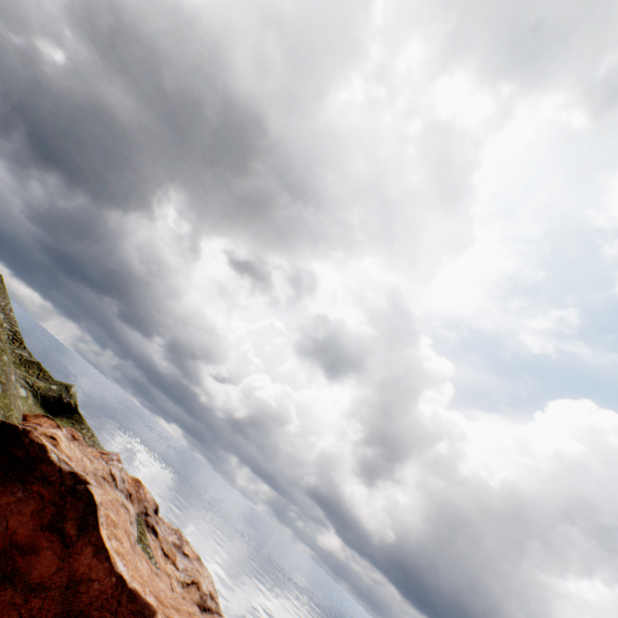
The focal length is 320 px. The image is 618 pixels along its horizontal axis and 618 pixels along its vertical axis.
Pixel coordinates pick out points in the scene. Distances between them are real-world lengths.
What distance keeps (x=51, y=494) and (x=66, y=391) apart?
85.3 ft

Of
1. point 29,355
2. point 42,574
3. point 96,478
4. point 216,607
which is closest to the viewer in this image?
point 42,574

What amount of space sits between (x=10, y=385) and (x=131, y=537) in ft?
67.9

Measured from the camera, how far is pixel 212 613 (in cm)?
4145

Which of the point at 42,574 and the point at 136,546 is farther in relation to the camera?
the point at 136,546

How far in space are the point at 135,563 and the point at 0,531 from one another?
11764 millimetres

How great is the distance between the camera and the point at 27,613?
72.0 feet

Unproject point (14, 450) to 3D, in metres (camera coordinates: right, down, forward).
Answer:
(-25.10, 12.09, 27.04)

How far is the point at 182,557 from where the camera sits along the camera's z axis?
1732 inches

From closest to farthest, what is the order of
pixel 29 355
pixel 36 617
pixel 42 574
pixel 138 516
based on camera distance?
pixel 36 617 < pixel 42 574 < pixel 138 516 < pixel 29 355

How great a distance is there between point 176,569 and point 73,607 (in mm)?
21103

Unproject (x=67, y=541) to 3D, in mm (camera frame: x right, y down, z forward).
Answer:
(-19140, 18461, 25136)

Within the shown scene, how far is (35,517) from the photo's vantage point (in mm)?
25031

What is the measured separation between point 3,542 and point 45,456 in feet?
20.0

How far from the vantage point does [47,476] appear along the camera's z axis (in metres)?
27.0

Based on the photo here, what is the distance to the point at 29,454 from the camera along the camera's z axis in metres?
27.2

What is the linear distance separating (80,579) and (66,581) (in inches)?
40.0

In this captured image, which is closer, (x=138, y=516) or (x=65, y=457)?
(x=65, y=457)

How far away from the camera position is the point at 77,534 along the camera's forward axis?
84.0 feet

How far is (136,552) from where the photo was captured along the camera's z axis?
34.5 m

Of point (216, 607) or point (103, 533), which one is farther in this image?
point (216, 607)

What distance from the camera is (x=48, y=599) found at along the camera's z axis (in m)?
22.7

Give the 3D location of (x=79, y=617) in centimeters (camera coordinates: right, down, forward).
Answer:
(-1721, 2321, 2389)
